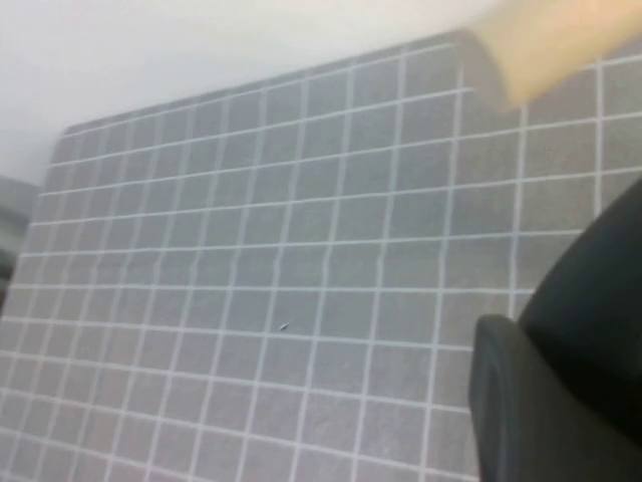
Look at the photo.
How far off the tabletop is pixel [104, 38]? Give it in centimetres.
10.5
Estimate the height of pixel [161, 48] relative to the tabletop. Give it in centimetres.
7.2
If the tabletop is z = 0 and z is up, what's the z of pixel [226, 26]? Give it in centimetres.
7.4
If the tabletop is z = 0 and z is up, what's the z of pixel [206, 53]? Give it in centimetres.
5.1
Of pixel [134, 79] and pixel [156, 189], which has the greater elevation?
pixel [134, 79]
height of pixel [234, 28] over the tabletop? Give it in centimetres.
6.9
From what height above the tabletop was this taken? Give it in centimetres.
38.4
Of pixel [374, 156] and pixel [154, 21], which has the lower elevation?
pixel [374, 156]
